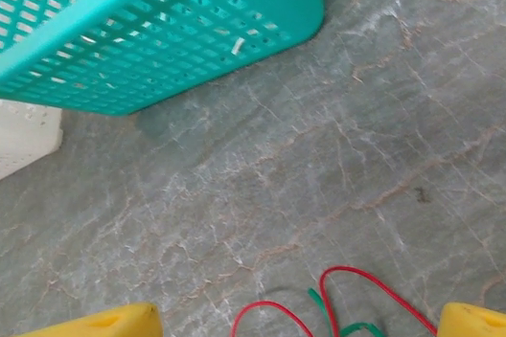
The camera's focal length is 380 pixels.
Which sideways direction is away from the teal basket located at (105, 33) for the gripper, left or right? right
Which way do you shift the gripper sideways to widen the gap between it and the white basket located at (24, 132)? right
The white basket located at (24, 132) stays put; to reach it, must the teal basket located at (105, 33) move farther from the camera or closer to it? farther
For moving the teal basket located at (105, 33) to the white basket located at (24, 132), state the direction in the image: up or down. down
